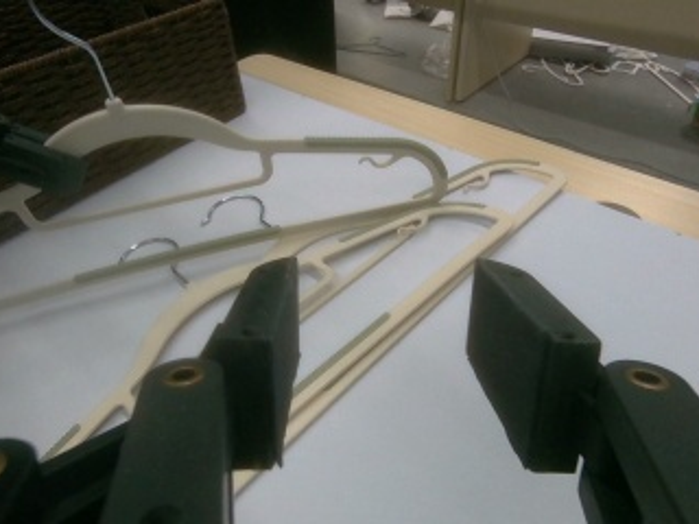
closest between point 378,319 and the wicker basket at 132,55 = point 378,319
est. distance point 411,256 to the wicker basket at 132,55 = 297 millimetres
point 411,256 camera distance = 352 millimetres
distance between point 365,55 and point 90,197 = 2101 millimetres
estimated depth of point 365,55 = 2281 millimetres
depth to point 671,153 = 1571 millimetres
